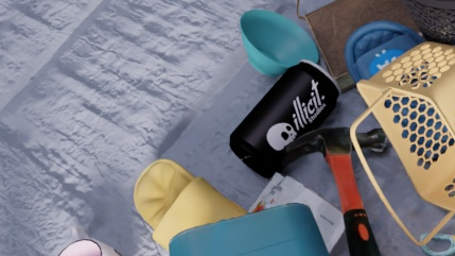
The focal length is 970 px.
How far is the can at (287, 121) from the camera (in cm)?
124.9
